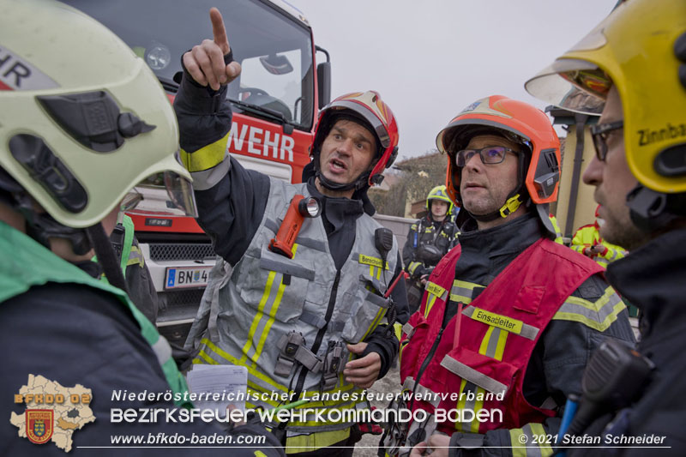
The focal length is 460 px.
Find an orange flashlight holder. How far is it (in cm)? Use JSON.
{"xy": [294, 224], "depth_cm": 134.7}
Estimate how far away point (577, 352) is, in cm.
101.6
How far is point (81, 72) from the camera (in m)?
0.726
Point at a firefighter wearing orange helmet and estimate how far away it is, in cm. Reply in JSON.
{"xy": [501, 296], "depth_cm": 116.4}
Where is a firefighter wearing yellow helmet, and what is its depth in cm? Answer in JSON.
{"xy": [428, 242], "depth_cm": 371.5}
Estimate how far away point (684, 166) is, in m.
0.700
